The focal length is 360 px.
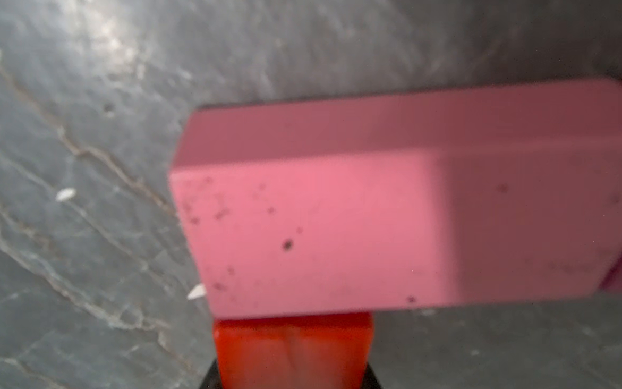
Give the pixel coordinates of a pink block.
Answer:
(410,210)

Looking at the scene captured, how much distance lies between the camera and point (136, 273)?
7.3cm

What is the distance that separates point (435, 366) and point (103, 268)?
8.8 cm

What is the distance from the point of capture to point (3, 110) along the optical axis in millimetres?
50

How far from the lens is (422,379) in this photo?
0.108 m

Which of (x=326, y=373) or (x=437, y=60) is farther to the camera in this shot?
(x=326, y=373)

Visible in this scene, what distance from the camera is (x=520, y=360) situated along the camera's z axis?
0.339ft

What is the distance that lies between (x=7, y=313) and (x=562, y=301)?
0.417 feet

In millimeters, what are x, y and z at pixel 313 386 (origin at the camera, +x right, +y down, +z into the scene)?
(0, 37, 78)

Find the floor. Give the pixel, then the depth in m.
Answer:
(23, 182), 0.058 m

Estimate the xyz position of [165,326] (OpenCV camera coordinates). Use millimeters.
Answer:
(-35, 29, 85)

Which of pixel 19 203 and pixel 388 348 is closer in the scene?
pixel 19 203

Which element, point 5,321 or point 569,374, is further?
point 569,374

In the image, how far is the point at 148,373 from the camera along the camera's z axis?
9.8cm

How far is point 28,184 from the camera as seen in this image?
5.8 centimetres

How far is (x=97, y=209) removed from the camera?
0.204ft

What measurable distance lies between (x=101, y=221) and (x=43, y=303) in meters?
0.030

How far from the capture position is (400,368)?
0.338ft
